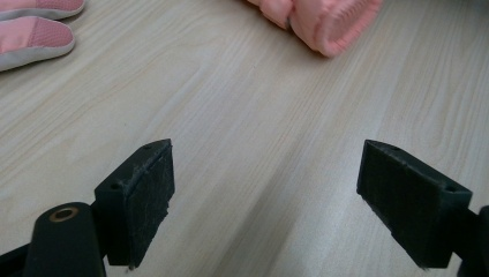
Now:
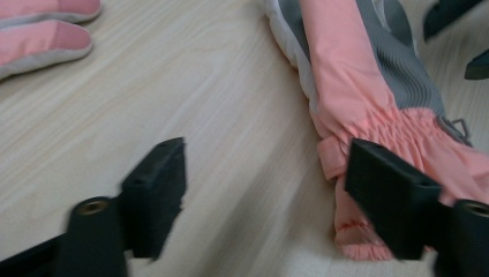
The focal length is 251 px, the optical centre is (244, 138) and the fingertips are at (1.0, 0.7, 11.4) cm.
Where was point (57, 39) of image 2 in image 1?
[35, 36]
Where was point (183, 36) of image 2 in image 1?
[170, 31]
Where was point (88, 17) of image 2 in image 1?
[70, 13]
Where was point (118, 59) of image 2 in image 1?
[101, 56]
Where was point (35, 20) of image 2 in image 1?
[12, 16]
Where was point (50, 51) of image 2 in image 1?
[28, 48]
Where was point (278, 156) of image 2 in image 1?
[267, 154]
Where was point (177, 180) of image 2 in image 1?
[160, 183]
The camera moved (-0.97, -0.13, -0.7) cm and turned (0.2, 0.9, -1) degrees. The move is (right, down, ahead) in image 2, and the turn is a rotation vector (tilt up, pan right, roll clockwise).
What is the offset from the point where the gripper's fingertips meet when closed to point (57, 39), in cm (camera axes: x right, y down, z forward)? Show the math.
In image 1: (35, 36)
Lens distortion: small
With the camera's turn undone = (35, 36) rotated by (-0.2, -0.9, 1) degrees = (30, 32)
Shift in x = 30 - 57 = -27 px
Pixels from centre = 30 - 244 = -214 px
Depth = (focal length · move right - pixels from centre · move ahead) / shift = (251 · (-0.97) - (-214) · (-0.7)) / (-27) = (-243.47 - 149.8) / (-27) = -393.27 / (-27) = 14.6 cm
Right of the camera = (x - centre x) · depth / focal length = (57 - 244) · 14.6 / 251 = -10.9 cm
Down from the camera = (y - centre y) · depth / focal length = (39 - 138) · 14.6 / 251 = -5.8 cm
From the fingertips = (right, down, depth) - fingertips = (-10.9, -5.8, 14.6) - (1.0, 0.7, 11.4) = (-11.9, -6.5, 3.2) cm
Between the fingers? no
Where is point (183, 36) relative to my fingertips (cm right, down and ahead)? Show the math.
In image 1: (170, 31)
Lens distortion: small
With the camera's turn undone = (170, 31) rotated by (-0.2, -0.9, 1) degrees = (168, 30)
Shift in x = 168 - 183 = -15 px
Pixels from centre = 168 - 244 = -76 px
Depth = (focal length · move right - pixels from centre · move ahead) / shift = (251 · (-0.97) - (-76) · (-0.7)) / (-15) = (-243.47 - 53.2) / (-15) = -296.67 / (-15) = 19.8 cm
Right of the camera = (x - centre x) · depth / focal length = (183 - 244) · 19.8 / 251 = -4.8 cm
Down from the camera = (y - centre y) · depth / focal length = (36 - 138) · 19.8 / 251 = -8.0 cm
From the fingertips = (right, down, depth) - fingertips = (-4.8, -8.0, 19.8) - (1.0, 0.7, 11.4) = (-5.8, -8.7, 8.4) cm
Between the fingers? no
